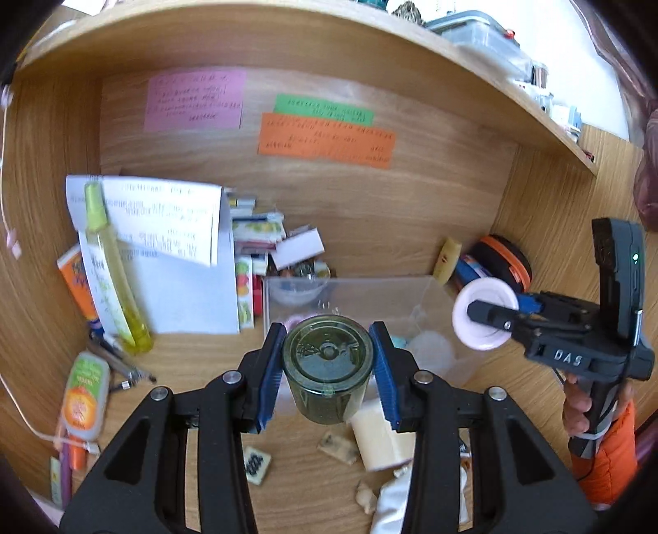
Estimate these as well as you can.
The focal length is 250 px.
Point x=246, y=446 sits 7.6 in from the camera.
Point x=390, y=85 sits 10.9 in from the camera.
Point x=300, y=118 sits 12.2 in from the camera.
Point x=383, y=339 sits 4.1 in from the camera.
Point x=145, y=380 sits 8.6 in from the camera.
